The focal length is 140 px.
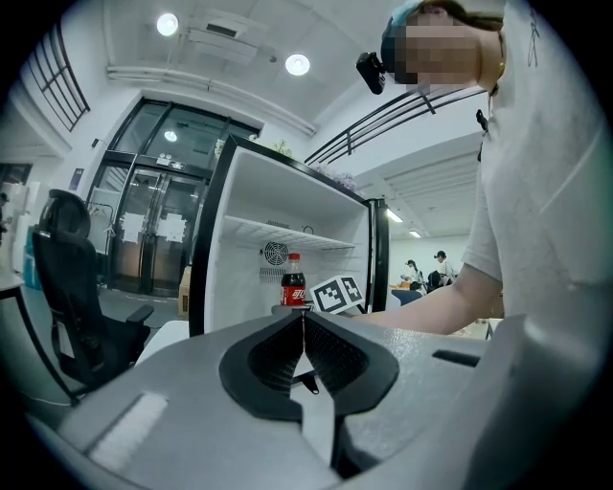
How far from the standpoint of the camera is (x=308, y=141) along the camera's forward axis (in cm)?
381.0

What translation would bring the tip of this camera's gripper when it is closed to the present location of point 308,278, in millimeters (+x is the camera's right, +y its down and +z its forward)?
(3, 76, 418)

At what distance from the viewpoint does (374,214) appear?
40.6 cm

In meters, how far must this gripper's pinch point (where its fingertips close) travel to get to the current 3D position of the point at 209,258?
0.161

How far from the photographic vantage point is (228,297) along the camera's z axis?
363mm

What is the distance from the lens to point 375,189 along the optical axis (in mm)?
2603

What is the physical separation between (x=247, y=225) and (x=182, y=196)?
337.1cm

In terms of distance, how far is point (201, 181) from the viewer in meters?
2.586

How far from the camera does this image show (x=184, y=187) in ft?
7.864

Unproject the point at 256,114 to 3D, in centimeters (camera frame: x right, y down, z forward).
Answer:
(-131.2, -341.1, 294.1)

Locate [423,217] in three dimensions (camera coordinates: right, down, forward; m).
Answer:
(3.396, -0.742, 3.462)

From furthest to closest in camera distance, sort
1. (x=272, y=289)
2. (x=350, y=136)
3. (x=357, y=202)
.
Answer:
(x=350, y=136) > (x=272, y=289) > (x=357, y=202)

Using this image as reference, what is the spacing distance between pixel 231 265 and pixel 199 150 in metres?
3.814

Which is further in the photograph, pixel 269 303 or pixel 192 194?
pixel 192 194

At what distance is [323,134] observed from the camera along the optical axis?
10.701ft

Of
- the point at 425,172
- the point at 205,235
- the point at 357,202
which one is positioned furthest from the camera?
the point at 425,172

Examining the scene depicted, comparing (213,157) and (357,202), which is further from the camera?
(213,157)

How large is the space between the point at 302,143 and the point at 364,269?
4442 mm

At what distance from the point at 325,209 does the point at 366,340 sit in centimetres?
39.6

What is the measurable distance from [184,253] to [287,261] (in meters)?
3.010

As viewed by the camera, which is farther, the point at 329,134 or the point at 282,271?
the point at 329,134

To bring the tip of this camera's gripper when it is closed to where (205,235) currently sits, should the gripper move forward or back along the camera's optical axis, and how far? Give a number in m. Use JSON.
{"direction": "forward", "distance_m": 0.066}

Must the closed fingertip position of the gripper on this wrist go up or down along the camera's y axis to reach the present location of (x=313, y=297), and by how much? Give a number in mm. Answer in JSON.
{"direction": "down", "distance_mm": 54}

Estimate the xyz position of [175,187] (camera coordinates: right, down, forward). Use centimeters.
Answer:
(-272.0, -117.9, 229.6)

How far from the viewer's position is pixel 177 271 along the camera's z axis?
2260mm

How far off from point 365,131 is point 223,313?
3.174m

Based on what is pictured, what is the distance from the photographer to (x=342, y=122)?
8.953ft
